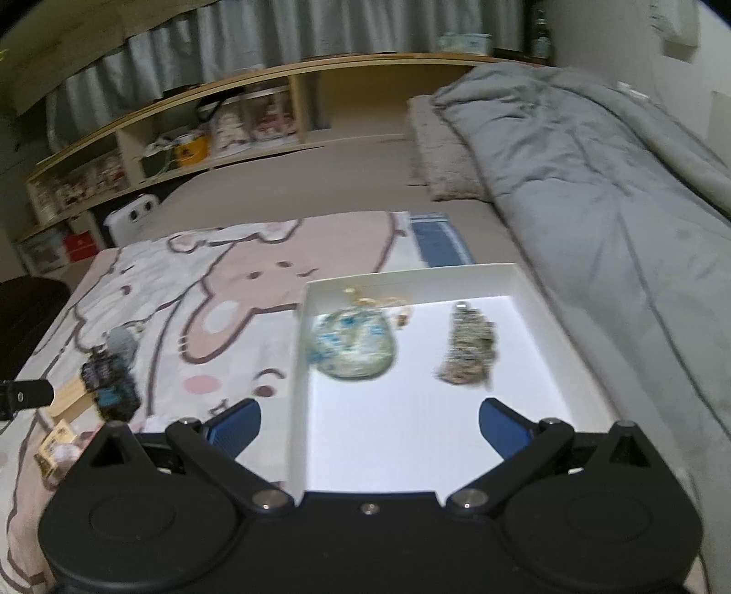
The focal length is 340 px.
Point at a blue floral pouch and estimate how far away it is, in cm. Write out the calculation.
Location: (351, 345)
Opposite edges: (310, 341), (395, 341)
Apparent span = 395 - 310 = 85 px
Real span ≈ 9.1 cm
Depth = focal length * real span / apparent span = 340 * 9.1 / 85 = 36.4 cm
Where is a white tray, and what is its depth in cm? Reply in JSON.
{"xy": [526, 286], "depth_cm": 38.5}
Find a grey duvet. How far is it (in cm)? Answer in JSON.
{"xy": [617, 183], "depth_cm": 42.8}
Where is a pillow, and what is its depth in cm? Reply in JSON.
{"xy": [446, 156], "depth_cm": 71.2}
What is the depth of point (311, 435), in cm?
30.4
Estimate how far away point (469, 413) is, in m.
0.311
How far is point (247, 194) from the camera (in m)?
0.798
